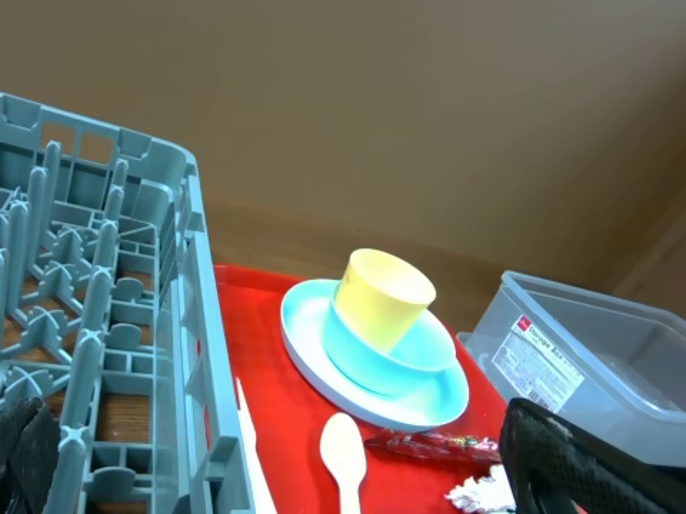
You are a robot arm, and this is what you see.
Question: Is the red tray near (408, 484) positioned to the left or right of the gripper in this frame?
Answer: With the gripper as reference, the red tray sits to the right.

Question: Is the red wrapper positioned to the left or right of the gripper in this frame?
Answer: With the gripper as reference, the red wrapper sits to the right.

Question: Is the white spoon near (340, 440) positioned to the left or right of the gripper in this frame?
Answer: With the gripper as reference, the white spoon near (340, 440) sits to the right.

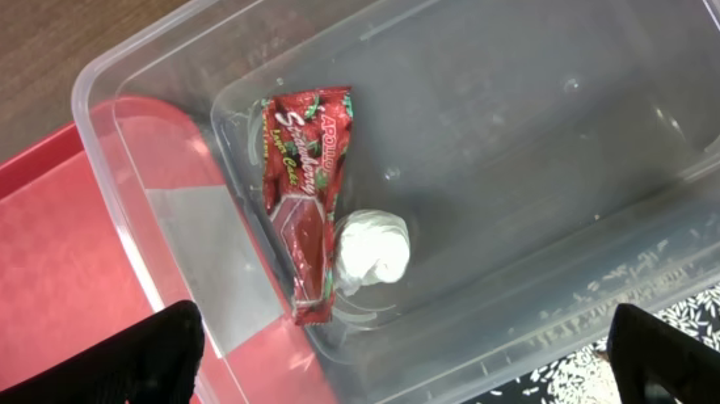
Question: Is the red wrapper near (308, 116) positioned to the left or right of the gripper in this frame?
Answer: With the gripper as reference, the red wrapper sits to the left.

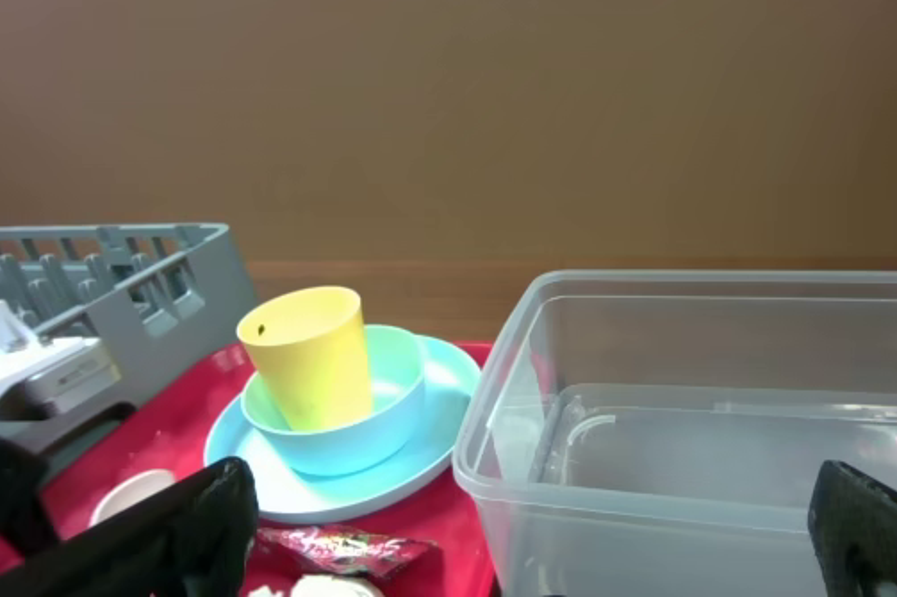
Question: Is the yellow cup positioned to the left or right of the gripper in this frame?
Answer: With the gripper as reference, the yellow cup sits to the left.

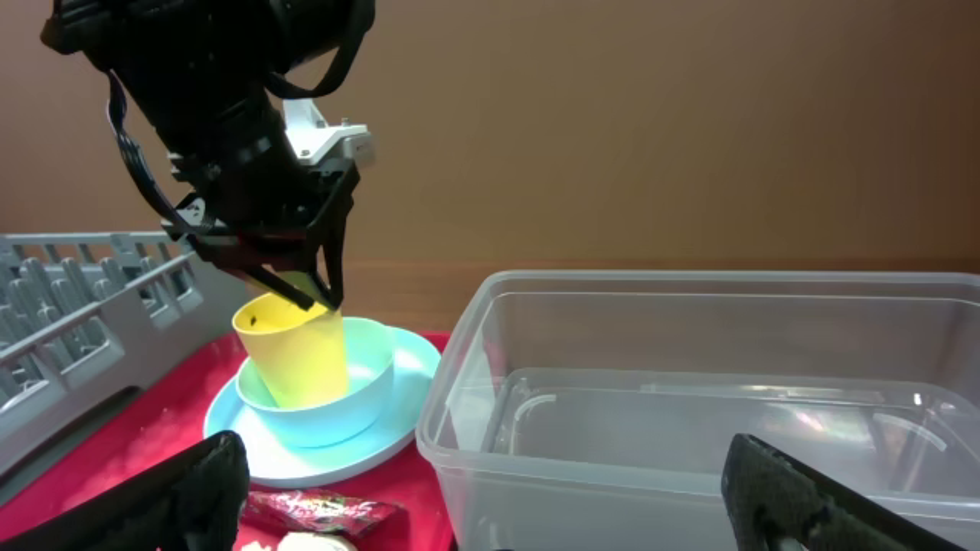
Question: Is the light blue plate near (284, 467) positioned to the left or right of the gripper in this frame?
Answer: With the gripper as reference, the light blue plate sits to the left.

